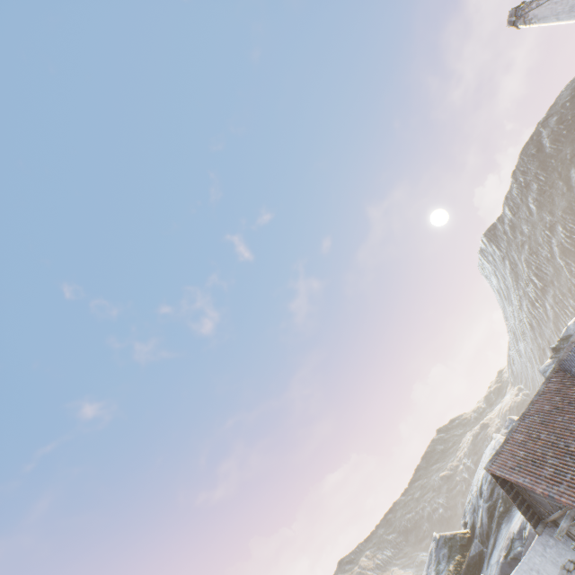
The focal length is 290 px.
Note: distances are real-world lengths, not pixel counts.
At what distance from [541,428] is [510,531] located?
1402 cm

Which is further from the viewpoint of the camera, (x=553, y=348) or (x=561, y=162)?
(x=561, y=162)

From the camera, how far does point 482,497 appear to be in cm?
2745

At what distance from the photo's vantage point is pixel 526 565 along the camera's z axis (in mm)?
14641

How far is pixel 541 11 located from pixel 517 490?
827 inches

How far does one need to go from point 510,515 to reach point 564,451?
17233mm

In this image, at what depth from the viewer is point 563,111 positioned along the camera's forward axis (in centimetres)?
7969

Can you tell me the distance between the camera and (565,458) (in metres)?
12.9

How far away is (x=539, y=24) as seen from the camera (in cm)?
1030

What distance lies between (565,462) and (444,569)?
2176cm

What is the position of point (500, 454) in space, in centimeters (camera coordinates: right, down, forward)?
(1121, 875, 1510)

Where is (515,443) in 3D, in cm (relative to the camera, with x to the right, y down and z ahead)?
(1193, 817, 1506)

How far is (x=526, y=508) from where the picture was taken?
1495cm

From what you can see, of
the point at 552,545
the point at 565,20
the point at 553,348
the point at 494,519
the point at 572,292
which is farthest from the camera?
the point at 572,292

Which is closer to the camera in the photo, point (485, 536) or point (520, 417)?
point (520, 417)

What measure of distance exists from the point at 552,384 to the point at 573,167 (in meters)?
92.6

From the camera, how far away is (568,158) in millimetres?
77812

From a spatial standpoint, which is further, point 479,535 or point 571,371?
point 479,535

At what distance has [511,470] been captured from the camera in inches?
550

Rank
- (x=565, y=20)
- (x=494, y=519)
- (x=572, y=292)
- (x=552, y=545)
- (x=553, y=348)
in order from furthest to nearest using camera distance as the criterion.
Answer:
(x=572, y=292), (x=553, y=348), (x=494, y=519), (x=552, y=545), (x=565, y=20)

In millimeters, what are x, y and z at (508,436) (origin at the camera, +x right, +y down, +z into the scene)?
(11969, 8069, 15602)

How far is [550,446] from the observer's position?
13688mm

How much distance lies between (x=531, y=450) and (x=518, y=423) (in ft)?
6.10
